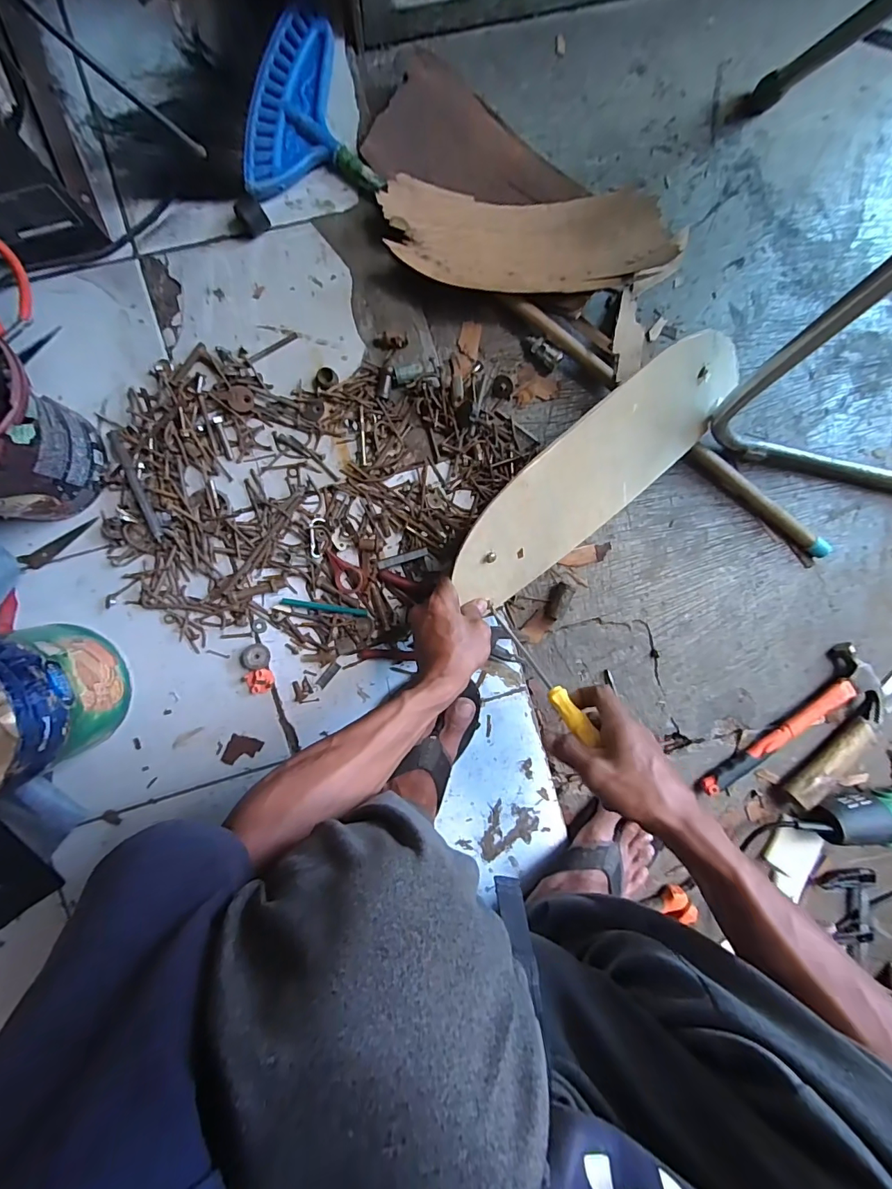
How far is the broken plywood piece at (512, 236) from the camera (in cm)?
53.4
